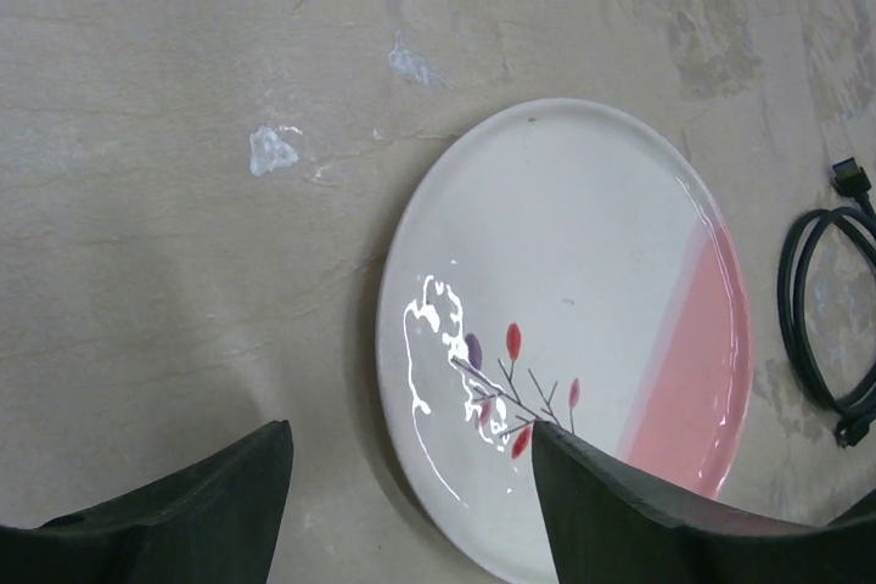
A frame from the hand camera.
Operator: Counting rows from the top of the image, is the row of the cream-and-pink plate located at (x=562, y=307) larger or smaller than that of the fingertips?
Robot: Smaller
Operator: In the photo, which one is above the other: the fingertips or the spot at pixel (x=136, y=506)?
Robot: The fingertips
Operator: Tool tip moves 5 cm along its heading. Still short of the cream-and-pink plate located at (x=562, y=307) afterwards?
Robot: Yep
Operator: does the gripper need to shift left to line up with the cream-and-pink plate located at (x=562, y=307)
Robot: Nope
